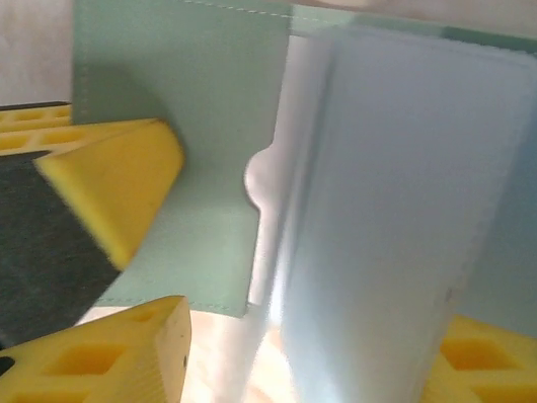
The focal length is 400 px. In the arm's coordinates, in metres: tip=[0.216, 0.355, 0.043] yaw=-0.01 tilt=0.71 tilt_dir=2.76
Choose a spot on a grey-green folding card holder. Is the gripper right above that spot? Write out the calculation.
Grey-green folding card holder: pixel (190, 58)
Spot straight below the gripper: (322, 283)
Error right in the image ≈ -0.040 m
Error up in the image ≈ 0.060 m
Image right, in the arm's axes = (cos(yaw), sin(yaw)) = (cos(-0.01), sin(-0.01)) = (1.000, -0.010)
Image up, in the arm's axes = (-sin(yaw), cos(yaw)) = (0.010, 1.000)
Move = error right × image right + error up × image up = -0.040 × (1.000, -0.010) + 0.060 × (0.010, 1.000) = (-0.039, 0.060) m
Target = tip + move = (0.216, 0.355) + (-0.039, 0.060) = (0.177, 0.415) m
Length of the move = √((-0.039)² + 0.060²) = 0.072 m
Lined up (within 0.02 m)? 0.072 ≥ 0.02, so no
